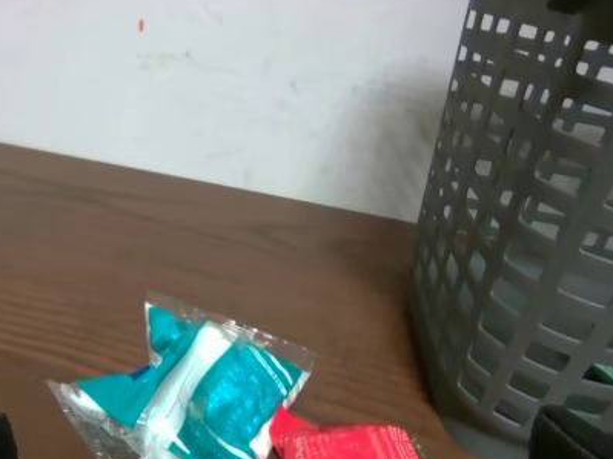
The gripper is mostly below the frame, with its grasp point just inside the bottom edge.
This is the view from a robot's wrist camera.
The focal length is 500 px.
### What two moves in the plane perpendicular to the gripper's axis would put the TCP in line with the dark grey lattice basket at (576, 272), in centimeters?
Right by 14.7 centimeters, down by 2.8 centimeters.

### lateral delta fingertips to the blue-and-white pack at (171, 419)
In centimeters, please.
Left by 3.6 centimeters.

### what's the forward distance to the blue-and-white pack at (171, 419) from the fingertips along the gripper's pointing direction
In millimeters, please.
103 millimeters.

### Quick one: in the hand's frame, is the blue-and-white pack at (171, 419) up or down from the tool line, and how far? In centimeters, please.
Down by 9.1 centimeters.

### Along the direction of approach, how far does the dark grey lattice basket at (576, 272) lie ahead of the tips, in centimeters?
12.9 centimeters.

